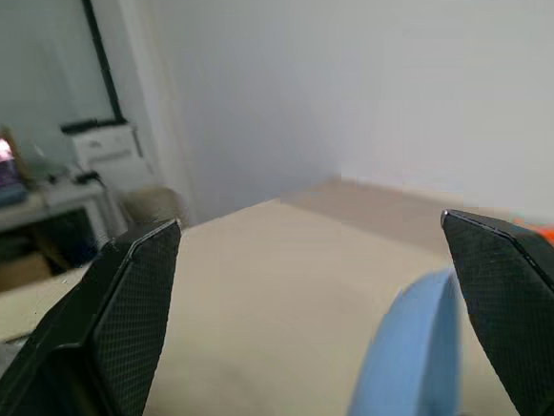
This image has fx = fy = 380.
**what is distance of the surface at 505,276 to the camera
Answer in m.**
0.075 meters

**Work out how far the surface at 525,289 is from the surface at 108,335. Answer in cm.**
7.4 centimeters

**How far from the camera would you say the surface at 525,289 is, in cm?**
6.9 centimeters

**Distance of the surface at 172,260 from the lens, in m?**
0.094 meters

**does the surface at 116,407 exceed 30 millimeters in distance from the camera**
yes

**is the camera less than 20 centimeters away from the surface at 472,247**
yes

